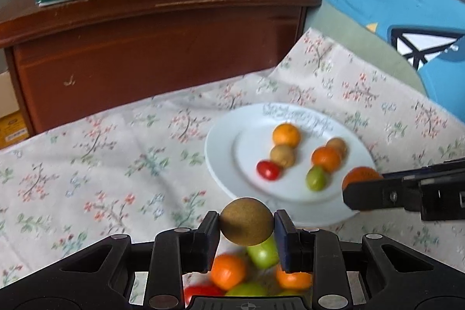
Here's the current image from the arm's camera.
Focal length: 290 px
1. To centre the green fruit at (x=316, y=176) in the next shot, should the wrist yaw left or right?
right
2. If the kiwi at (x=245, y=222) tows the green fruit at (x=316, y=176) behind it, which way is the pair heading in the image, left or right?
left
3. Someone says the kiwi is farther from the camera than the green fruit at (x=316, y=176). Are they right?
no
